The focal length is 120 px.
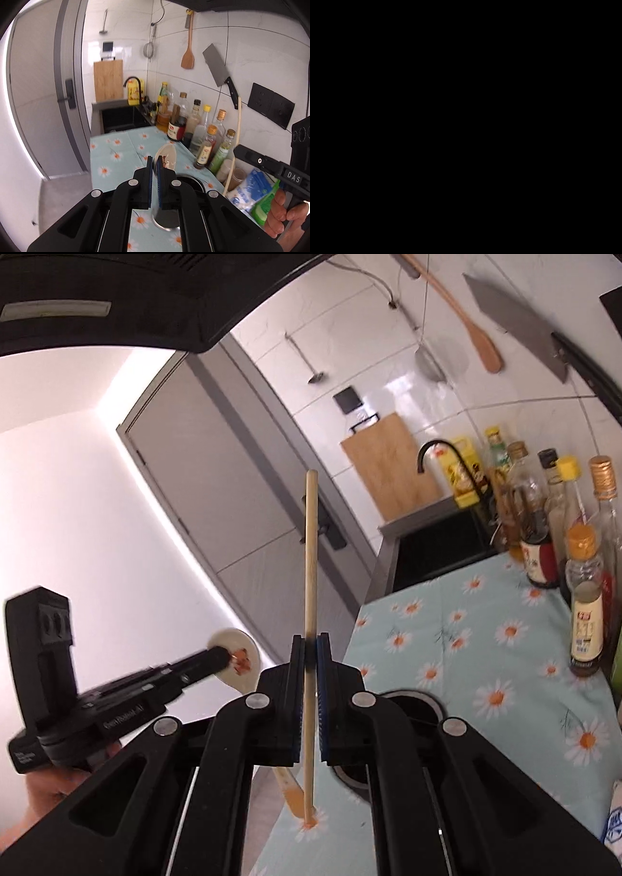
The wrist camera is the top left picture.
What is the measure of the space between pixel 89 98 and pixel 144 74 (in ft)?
1.796

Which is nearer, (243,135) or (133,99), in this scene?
(243,135)

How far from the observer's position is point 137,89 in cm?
101.4

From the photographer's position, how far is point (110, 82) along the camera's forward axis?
0.928m

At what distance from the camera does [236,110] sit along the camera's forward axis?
0.376 meters

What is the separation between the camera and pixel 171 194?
0.071m

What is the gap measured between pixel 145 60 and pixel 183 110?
2.344 ft

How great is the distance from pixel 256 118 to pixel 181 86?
457mm

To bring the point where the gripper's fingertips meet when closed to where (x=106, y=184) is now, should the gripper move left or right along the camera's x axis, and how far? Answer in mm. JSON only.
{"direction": "left", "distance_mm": 184}

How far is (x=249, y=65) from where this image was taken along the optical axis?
0.272m

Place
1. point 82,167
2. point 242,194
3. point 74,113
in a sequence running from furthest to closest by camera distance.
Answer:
1. point 82,167
2. point 74,113
3. point 242,194

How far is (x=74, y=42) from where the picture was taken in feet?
1.996

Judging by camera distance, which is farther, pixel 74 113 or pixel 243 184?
pixel 74 113

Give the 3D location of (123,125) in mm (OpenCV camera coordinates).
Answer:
(-305, -41, 1114)

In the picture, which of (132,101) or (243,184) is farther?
(132,101)

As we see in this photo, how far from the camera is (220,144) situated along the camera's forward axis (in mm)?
424

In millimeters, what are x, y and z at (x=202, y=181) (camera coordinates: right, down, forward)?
(187, 209, 423)

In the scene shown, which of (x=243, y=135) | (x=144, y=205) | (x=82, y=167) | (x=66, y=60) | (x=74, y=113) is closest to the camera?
(x=144, y=205)

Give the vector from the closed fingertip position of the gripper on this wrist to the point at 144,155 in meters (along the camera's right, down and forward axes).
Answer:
(-0.054, 0.083, 0.408)

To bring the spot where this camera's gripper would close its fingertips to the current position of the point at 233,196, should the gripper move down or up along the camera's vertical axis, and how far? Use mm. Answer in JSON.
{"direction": "down", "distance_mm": 205}

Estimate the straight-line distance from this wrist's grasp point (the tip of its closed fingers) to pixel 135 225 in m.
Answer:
0.291

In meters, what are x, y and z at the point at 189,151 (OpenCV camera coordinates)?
(0.167, 0.110, 0.571)

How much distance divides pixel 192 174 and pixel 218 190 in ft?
0.433

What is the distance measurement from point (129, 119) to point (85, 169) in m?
0.906

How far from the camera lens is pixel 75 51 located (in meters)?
0.657

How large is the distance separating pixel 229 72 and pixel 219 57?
7.2 cm

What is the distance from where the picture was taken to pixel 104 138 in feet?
2.024
